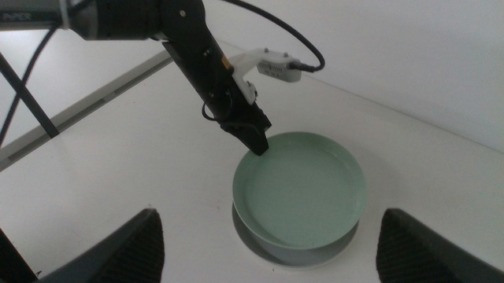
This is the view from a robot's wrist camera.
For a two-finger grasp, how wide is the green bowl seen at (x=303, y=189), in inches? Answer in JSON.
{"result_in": 7.1}
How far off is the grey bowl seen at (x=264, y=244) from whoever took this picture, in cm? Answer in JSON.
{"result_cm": 49.9}
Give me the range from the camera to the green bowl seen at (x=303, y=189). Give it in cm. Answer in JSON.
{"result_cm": 51.0}
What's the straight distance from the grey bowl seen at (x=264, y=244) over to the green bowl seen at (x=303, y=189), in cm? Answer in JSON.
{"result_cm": 9.5}
